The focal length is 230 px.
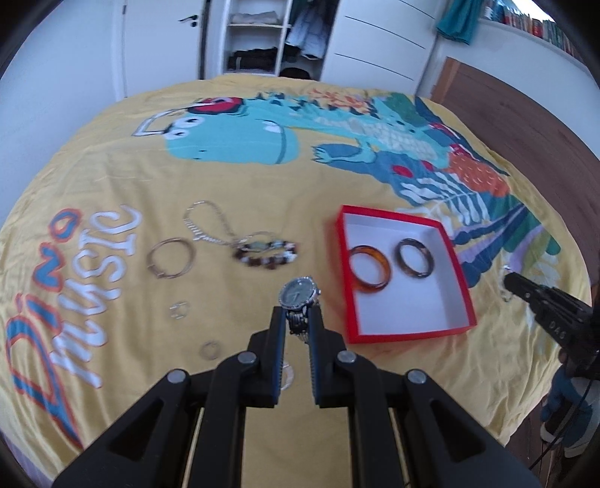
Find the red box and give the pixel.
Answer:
(407,332)

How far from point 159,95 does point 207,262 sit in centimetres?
94.6

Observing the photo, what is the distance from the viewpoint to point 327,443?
0.591ft

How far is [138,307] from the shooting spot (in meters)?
0.230

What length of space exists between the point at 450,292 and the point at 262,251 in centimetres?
30.7

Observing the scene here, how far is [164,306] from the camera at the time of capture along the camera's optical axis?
242 millimetres

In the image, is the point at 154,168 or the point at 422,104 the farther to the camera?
the point at 422,104

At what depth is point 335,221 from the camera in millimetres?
365

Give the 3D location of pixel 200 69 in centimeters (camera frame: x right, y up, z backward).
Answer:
(-78.8, 149.3, -130.6)

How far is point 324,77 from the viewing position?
1174 millimetres

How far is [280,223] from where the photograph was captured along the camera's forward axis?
0.346 m

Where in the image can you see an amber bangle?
(369,271)

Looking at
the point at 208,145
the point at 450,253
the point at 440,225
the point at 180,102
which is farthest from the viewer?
the point at 180,102

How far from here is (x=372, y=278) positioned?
1.044 ft

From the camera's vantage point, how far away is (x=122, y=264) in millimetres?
255

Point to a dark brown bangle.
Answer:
[414, 258]

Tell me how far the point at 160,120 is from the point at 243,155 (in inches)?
14.82

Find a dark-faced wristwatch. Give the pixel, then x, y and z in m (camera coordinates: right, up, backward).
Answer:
[299,294], at (0.001, -0.023, -0.126)

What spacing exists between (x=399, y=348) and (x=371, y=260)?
0.454ft

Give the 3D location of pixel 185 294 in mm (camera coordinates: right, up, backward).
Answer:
(-138, -51, -258)

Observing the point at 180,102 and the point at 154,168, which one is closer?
the point at 154,168
